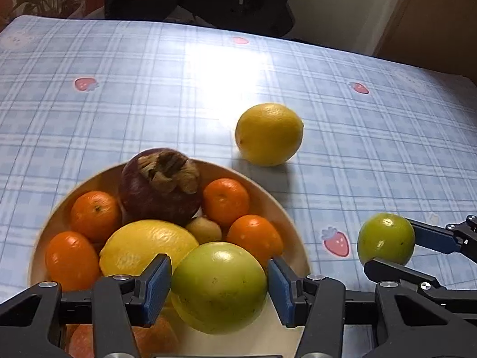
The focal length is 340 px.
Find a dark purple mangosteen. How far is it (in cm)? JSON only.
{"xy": [161, 188], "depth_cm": 21.6}
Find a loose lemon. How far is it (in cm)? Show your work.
Position in the image: (270, 134)
Endpoints: (235, 132), (302, 138)
Size in the image = √((302 - 235)² + (138 - 132)²) = 67 px
True size ≈ 5.9 cm
Depth = focal length · true size / size in the image = 340 · 5.9 / 67 = 29.9 cm
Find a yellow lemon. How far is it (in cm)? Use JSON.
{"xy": [148, 245], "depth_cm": 18.9}
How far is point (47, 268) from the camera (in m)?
0.196
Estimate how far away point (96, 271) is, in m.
0.209
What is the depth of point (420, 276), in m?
0.183
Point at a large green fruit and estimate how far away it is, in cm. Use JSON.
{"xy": [219, 287], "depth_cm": 13.9}
